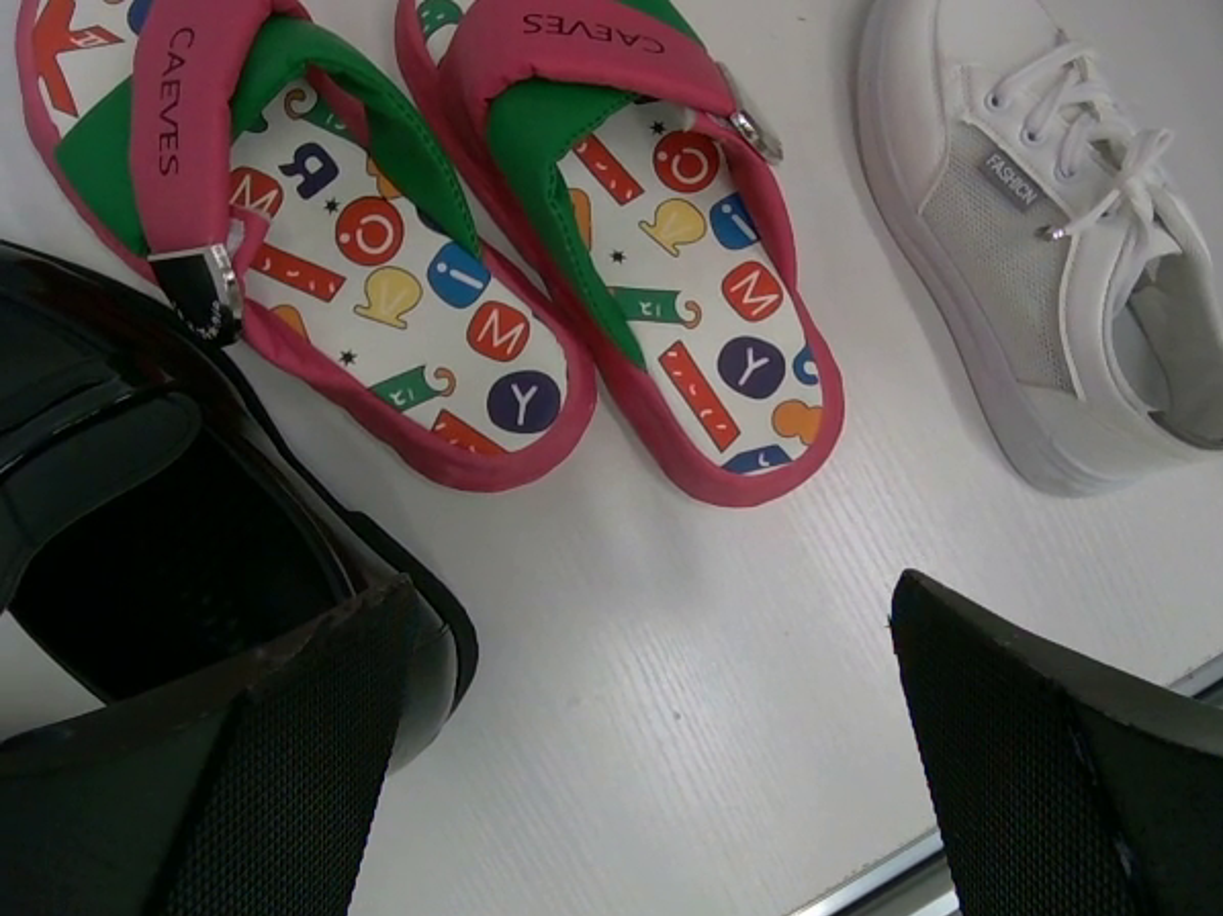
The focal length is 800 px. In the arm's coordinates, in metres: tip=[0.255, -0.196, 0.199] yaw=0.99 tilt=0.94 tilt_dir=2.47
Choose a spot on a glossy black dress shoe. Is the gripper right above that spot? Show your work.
Glossy black dress shoe: pixel (142, 534)
Going straight down, the gripper lands at: (603, 561)
Offset right in the picture ≈ -0.166 m
Offset up in the picture ≈ 0.012 m
Picture right, in the arm's axes = (cos(yaw), sin(yaw)) = (cos(0.99), sin(0.99)) = (0.549, 0.836)
Picture up, in the arm's axes = (-sin(yaw), cos(yaw)) = (-0.836, 0.549)
Move = offset right × picture right + offset up × picture up = -0.166 × (0.549, 0.836) + 0.012 × (-0.836, 0.549) = (-0.101, -0.132) m
New position = tip + move = (0.255, -0.196) + (-0.101, -0.132) = (0.154, -0.328) m
Length of the move = √((-0.101)² + (-0.132)²) = 0.166 m
Lined up (within 0.02 m)? 0.166 ≥ 0.02, so no
